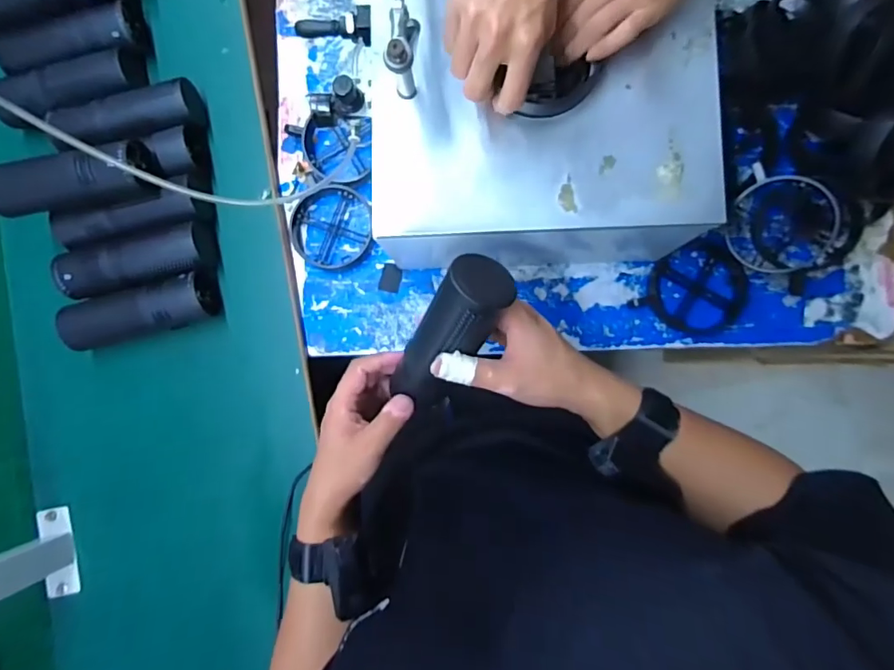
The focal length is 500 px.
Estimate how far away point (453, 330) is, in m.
0.390
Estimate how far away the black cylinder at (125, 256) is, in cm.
55.6
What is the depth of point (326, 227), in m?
0.577
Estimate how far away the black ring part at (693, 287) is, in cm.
55.9
